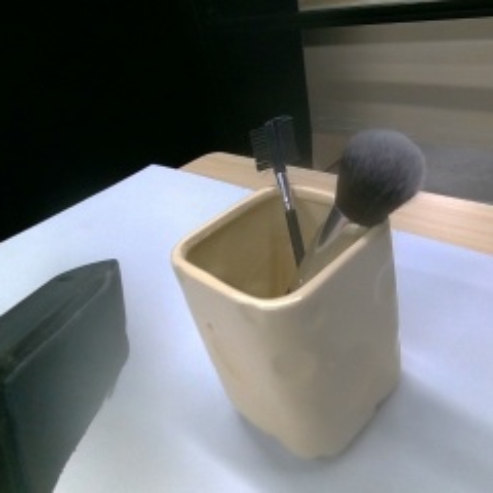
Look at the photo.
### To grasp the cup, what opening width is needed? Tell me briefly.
Best guess: 0.099 m.

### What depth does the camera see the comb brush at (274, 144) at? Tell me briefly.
Somewhere near 0.231 m.

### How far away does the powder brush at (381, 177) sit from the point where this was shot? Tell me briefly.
Close to 0.172 m.

